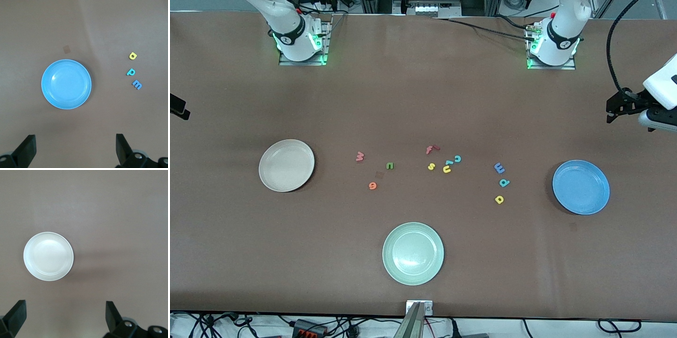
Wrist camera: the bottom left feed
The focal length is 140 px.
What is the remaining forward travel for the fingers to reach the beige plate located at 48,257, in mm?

395

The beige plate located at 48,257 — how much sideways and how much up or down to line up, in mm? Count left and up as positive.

[99, 4]

